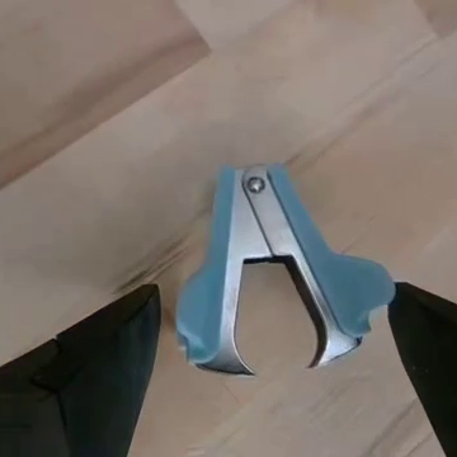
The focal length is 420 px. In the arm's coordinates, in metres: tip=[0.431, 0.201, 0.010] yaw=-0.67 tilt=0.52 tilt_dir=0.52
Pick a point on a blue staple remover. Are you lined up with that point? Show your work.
Blue staple remover: pixel (264, 230)
Where the gripper would land: (264, 297)
Offset right in the picture ≈ -0.004 m
Offset up in the picture ≈ 0.018 m
Picture right, in the arm's axes = (cos(yaw), sin(yaw)) = (cos(-0.67), sin(-0.67)) = (0.784, -0.621)
Picture up, in the arm's axes = (-sin(yaw), cos(yaw)) = (0.621, 0.784)
Move = offset right × picture right + offset up × picture up = -0.004 × (0.784, -0.621) + 0.018 × (0.621, 0.784) = (0.008, 0.017) m
New position = tip + move = (0.431, 0.201) + (0.008, 0.017) = (0.439, 0.218) m
Length of the move = √(0.008² + 0.017²) = 0.019 m
Lined up (within 0.02 m)? 0.019 < 0.02, so yes
